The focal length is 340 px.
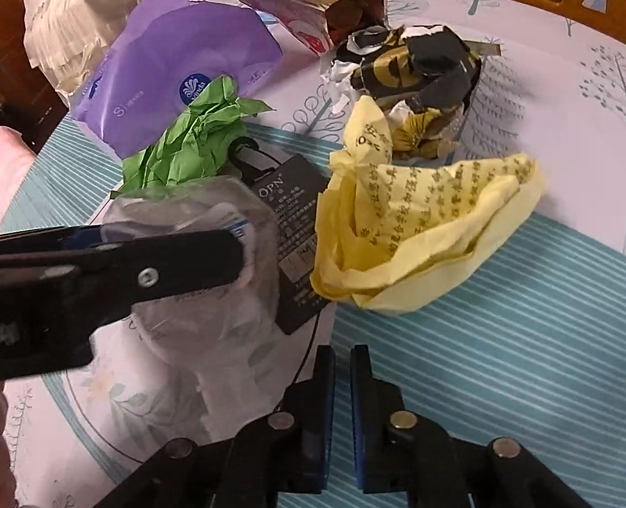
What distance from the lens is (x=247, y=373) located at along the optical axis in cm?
13.4

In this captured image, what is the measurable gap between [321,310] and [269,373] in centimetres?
3.5

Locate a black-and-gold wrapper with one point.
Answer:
(417,69)

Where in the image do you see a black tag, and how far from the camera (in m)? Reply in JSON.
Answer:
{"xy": [292, 227], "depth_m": 0.154}

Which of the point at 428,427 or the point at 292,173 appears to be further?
the point at 292,173

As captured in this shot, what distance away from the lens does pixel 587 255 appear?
0.409 ft

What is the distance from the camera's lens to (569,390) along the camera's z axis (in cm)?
10.4

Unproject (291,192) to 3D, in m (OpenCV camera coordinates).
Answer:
(-0.011, -0.030, 0.162)

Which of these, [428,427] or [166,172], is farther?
[166,172]

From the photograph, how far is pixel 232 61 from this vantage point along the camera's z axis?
0.712 feet

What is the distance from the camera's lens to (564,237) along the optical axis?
0.132 m

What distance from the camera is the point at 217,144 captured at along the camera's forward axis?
0.173 m

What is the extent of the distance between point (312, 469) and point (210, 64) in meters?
0.251

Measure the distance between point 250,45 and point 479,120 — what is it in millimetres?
175

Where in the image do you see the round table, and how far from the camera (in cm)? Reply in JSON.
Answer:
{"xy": [541, 336], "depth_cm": 11.8}

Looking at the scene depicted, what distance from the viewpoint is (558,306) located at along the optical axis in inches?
4.72

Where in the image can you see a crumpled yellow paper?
(422, 227)

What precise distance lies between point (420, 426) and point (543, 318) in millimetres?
93

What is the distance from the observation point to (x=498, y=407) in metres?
0.111

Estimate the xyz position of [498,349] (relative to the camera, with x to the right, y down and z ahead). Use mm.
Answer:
(78, 40, 121)

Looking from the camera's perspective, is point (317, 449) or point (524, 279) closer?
point (317, 449)
